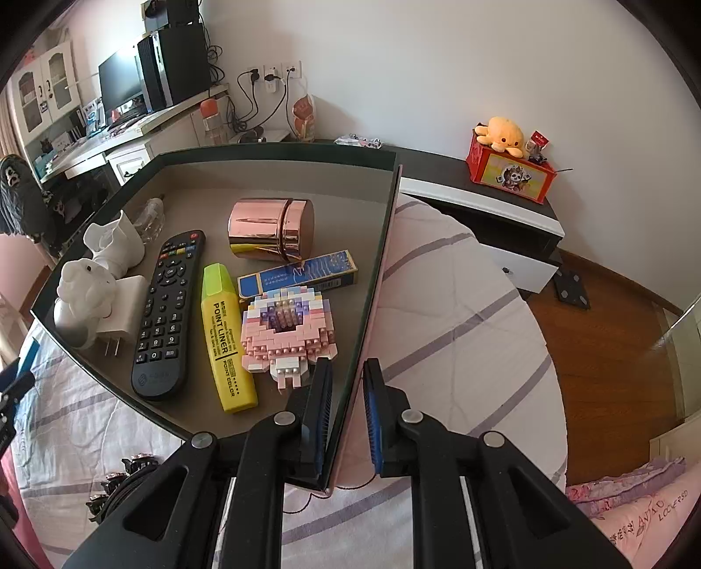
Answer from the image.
How far into the scene is pixel <222, 105>, counting from the camera?
A) 89 cm
B) 29 cm
C) 42 cm
D) 61 cm

A) 89 cm

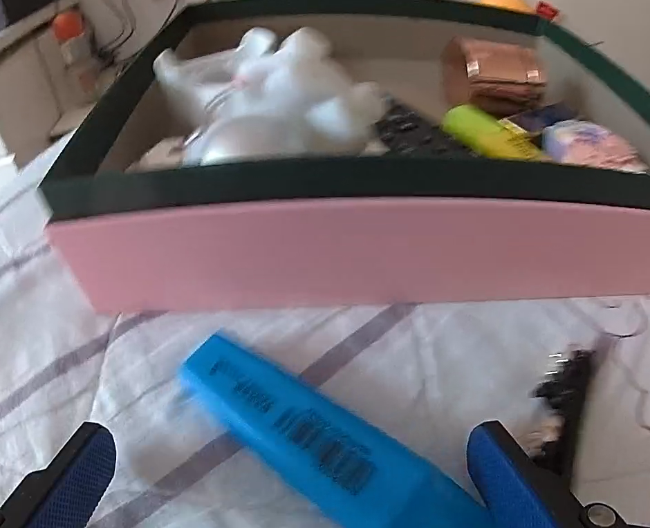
How far into the scene is pixel <204, 402>, counting from the camera?
A) 11 cm
B) 6 cm

A) 11 cm

